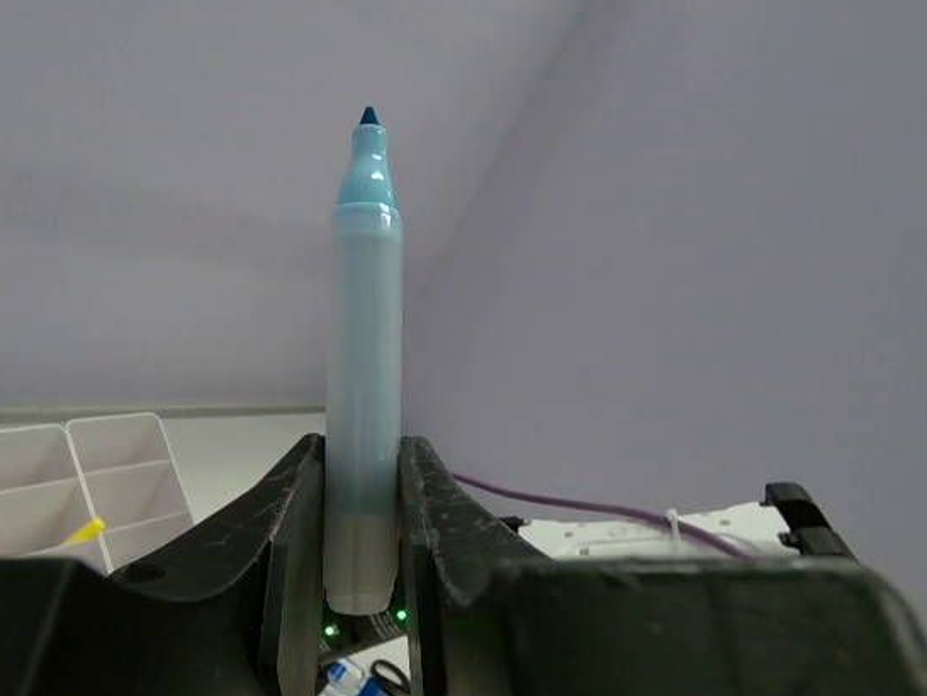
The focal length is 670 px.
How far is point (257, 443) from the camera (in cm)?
94.7
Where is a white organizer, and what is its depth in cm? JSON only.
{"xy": [17, 491], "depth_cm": 53.0}
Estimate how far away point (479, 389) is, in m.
1.044
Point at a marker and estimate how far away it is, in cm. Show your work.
Pixel: (369, 233)
Opposite edges: (331, 360), (400, 361)
Apparent size = √((400 - 331)² + (361 - 360)²) = 69 px
Real size ≈ 1.4 cm
Distance from the camera = focal length · real size / apparent size = 670 · 1.4 / 69 = 13.6 cm
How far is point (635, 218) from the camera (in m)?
0.880
